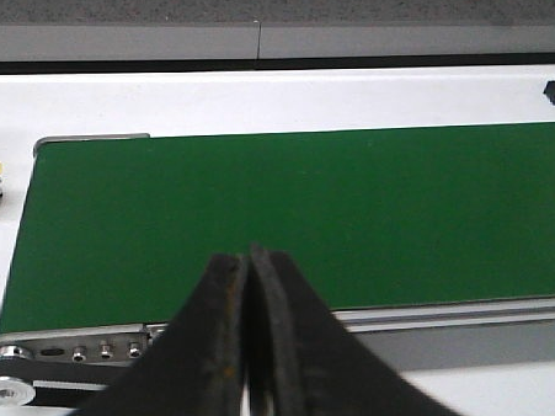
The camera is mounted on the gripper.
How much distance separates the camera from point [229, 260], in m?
0.114 m

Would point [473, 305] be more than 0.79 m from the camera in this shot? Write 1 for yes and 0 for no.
0

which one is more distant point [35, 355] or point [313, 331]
point [35, 355]

